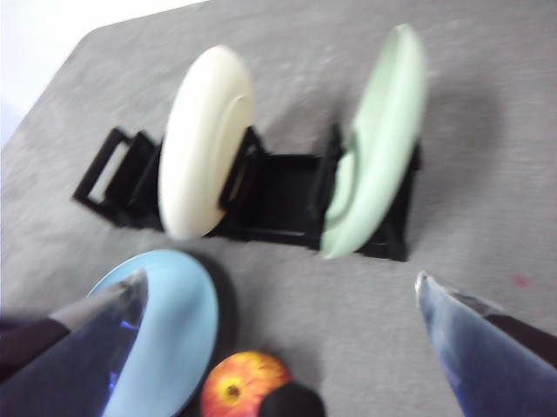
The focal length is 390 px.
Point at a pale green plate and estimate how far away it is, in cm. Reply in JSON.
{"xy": [374, 162], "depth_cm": 24.5}
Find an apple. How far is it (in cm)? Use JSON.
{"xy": [237, 386], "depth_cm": 30.7}
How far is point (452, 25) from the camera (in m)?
0.50
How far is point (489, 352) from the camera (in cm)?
9.6
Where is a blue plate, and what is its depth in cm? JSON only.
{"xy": [167, 362], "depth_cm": 41.1}
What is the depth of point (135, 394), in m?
0.41
